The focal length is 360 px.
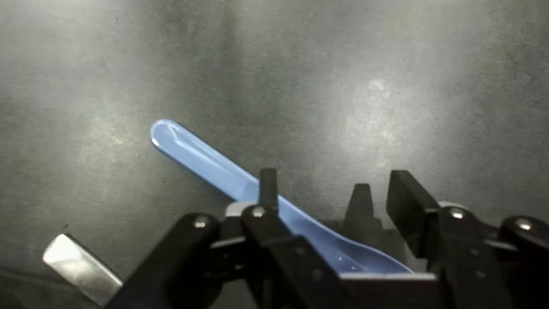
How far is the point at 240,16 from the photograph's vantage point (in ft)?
0.698

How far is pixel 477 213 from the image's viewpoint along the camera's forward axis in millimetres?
199

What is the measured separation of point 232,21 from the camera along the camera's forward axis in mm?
213

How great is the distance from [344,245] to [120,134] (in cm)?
14.0

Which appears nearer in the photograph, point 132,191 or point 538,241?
point 538,241

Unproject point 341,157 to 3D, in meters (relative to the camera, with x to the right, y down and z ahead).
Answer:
(0.038, 0.002, 0.204)

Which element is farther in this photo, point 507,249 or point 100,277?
point 100,277

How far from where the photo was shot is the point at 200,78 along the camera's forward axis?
0.210 meters

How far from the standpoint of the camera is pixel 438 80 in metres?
0.207

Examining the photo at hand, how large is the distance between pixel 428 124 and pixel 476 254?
0.122 meters

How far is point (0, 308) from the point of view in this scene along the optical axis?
197 mm

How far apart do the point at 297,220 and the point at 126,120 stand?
4.45 inches

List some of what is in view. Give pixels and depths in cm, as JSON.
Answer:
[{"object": "blue fork", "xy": [302, 222], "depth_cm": 19.2}]

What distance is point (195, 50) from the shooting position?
0.211 m

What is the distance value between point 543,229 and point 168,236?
0.382 feet

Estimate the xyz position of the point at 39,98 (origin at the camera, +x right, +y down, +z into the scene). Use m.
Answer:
(-0.138, -0.033, 0.210)

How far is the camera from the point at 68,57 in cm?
21.2
